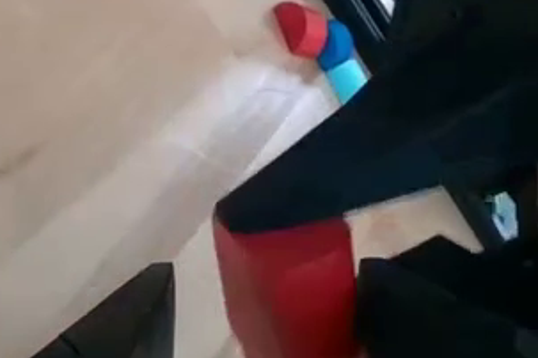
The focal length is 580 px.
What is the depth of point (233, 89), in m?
0.33
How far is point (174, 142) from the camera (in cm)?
27.6
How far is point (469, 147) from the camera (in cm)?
10.5
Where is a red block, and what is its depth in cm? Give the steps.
Pixel: (300, 22)
Opposite edges: (300, 4), (300, 55)
Span in pixels = 55 − 4 = 51 px
Physical span ≈ 3.5 cm
Depth = focal length × physical span / span in pixels = 580 × 3.5 / 51 = 39.8 cm
